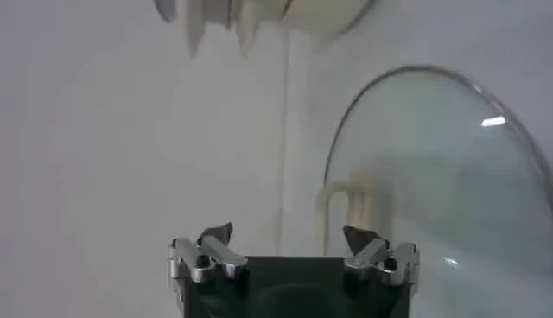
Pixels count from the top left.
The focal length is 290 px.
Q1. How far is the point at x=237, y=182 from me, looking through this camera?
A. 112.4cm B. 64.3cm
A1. B. 64.3cm

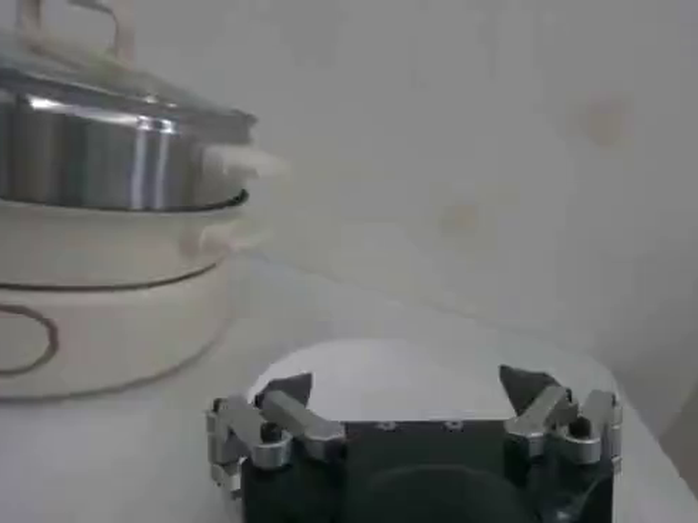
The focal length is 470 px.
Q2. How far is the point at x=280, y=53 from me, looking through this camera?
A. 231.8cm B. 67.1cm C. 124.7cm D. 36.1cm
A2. B. 67.1cm

